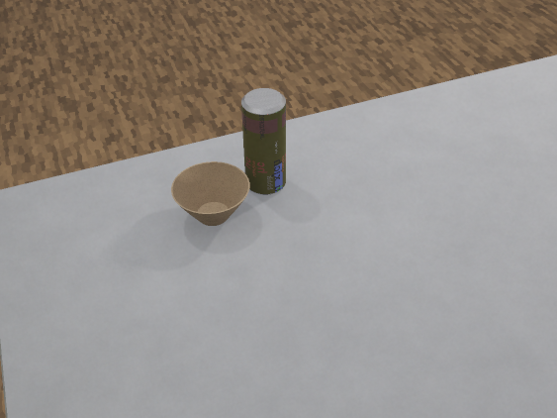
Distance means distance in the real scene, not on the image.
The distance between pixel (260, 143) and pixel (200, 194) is 10.7cm.
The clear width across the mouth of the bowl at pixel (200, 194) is 9.2cm.
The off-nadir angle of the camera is 47 degrees.
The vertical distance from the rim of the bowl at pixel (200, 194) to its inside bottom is 4.4cm.
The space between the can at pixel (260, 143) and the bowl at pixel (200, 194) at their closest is 1.4cm.
